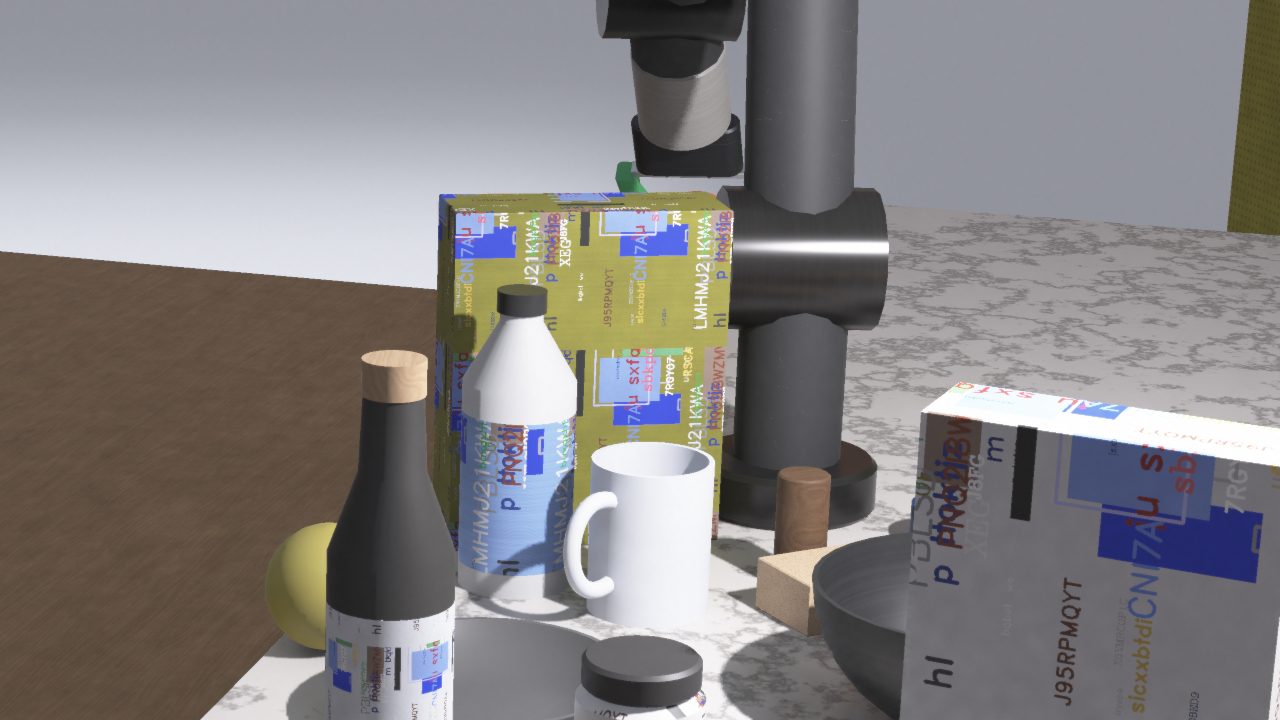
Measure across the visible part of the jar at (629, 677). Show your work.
Real size ≈ 5.4 cm
Opposite edges: (581, 677), (701, 677)
Size in pixels = 701 − 581 = 120 px
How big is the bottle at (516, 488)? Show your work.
Real size ≈ 18.8 cm
Opposite edges: (513, 599), (522, 284)
Size in pixels = √((522 − 513)² + (599 − 284)²) = 315 px
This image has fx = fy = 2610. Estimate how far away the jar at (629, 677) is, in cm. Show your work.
Depth = focal length × real size / size in pixels = 2610 × 5.4 / 120 = 117.5 cm
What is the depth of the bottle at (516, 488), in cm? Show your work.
Depth = focal length × real size / size in pixels = 2610 × 18.8 / 315 = 155.8 cm
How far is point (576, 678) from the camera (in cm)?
141.2
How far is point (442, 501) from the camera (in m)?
1.658
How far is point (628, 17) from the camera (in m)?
1.910
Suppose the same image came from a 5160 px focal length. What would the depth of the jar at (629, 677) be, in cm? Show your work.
Depth = focal length × real size / size in pixels = 5160 × 5.4 / 120 = 232.2 cm
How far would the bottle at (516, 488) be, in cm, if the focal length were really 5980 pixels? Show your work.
Depth = focal length × real size / size in pixels = 5980 × 18.8 / 315 = 356.9 cm
